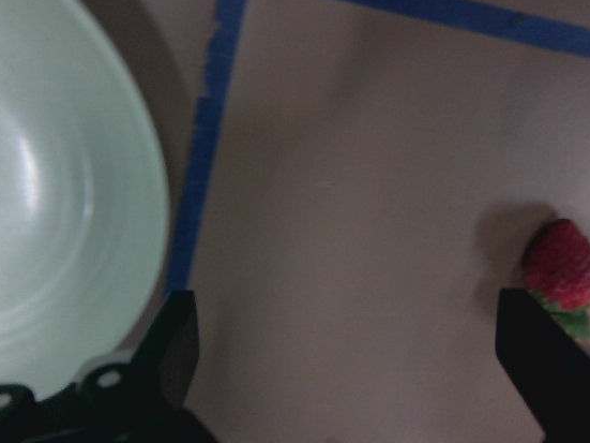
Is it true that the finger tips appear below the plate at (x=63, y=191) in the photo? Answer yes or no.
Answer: yes
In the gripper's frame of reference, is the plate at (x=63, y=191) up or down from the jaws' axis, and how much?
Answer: up: 32 millimetres
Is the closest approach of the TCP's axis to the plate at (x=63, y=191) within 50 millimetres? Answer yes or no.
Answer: no
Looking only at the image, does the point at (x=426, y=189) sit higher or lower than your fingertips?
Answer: higher
